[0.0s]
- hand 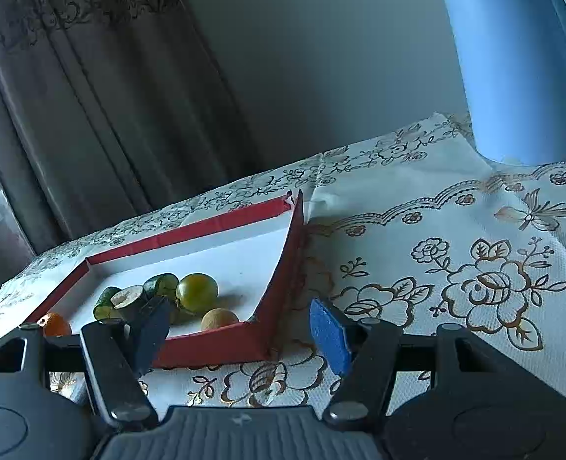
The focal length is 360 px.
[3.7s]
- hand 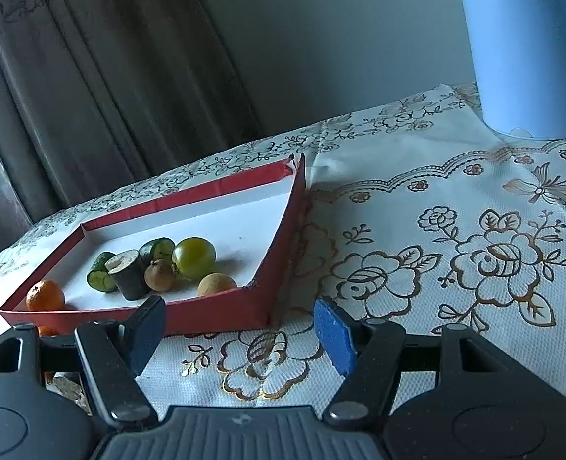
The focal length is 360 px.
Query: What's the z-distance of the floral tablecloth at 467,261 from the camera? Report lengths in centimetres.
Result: Around 20.9 centimeters
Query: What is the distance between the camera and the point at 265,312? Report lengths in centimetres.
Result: Around 22.4 centimeters
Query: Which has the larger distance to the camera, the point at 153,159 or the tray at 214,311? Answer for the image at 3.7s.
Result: The point at 153,159
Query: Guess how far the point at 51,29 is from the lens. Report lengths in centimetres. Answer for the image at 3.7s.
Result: Around 73.0 centimeters
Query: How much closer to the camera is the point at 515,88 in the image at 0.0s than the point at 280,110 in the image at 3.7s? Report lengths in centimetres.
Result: 97.7 centimeters
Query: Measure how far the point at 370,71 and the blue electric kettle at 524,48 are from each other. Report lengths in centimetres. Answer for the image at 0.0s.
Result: Around 80.6 centimeters
